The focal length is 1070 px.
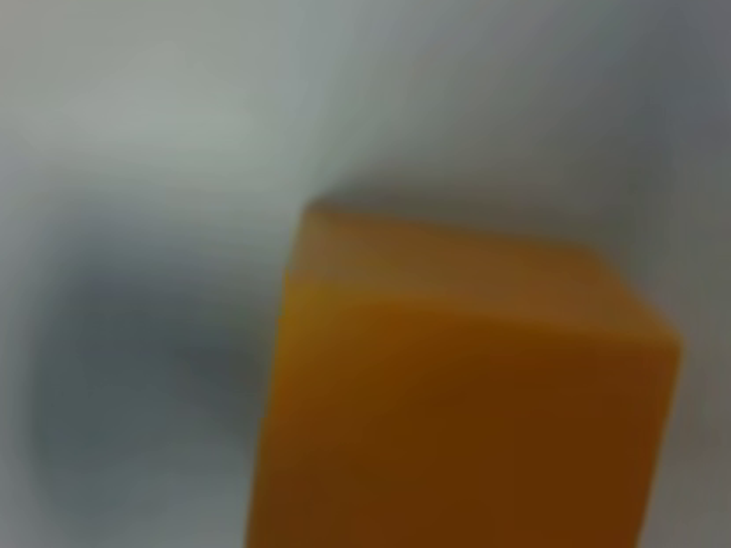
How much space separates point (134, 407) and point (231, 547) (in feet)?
0.069

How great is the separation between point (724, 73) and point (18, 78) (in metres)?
0.076

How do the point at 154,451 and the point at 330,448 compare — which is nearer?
the point at 330,448

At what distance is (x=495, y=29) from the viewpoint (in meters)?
0.116

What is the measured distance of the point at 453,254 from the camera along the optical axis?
0.366ft

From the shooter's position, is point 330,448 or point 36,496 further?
point 36,496

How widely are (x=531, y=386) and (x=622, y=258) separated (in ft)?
0.109

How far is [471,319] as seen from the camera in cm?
9.4

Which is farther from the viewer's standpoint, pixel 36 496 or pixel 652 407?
pixel 36 496

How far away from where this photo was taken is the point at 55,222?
118 mm

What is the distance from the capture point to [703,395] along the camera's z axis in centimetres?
12.7

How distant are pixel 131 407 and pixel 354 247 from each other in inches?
1.41

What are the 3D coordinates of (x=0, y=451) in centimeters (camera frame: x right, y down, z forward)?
(-4.3, 2.1, 12.4)

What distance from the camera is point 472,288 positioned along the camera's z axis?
101 mm

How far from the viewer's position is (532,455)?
0.097 metres

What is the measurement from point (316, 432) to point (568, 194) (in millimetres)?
43

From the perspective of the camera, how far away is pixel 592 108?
0.118m

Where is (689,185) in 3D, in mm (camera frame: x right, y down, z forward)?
(35, -10, 121)

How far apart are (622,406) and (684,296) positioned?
32 millimetres

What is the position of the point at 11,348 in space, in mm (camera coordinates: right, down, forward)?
(-41, 9, 121)

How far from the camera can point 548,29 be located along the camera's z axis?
0.116 m
